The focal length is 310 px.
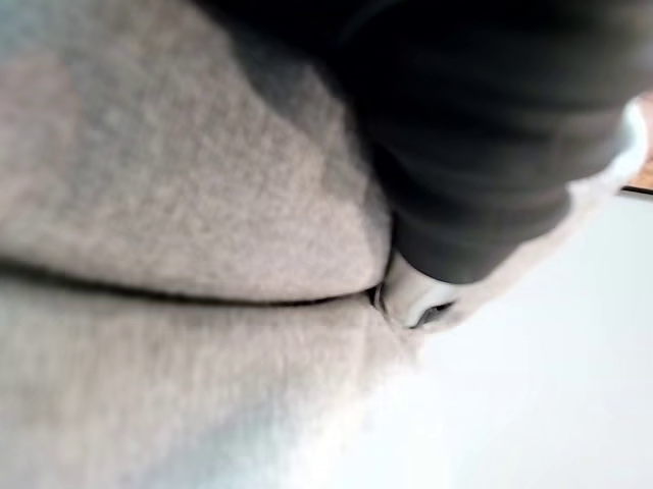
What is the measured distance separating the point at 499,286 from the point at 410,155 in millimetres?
53

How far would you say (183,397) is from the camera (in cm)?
6.2

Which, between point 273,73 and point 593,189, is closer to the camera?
point 273,73

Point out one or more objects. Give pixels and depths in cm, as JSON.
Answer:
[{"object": "grey fabric", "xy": [184, 203], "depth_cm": 5.8}]

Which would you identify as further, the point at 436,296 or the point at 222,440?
the point at 436,296

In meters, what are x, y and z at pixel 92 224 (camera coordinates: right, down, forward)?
(-0.042, -0.005, 0.053)

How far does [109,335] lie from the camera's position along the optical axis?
2.25 inches

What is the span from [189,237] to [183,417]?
0.118 ft

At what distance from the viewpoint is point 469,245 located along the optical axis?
0.251 ft

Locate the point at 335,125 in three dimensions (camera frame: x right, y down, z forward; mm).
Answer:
(0, -28, 68)

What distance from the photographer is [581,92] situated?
0.165 feet

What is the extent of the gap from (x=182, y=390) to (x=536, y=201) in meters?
0.09

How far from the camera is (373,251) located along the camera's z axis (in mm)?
78

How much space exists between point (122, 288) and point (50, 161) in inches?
1.01

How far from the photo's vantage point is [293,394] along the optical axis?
0.08 meters

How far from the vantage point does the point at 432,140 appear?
61 millimetres

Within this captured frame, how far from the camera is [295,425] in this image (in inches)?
2.99
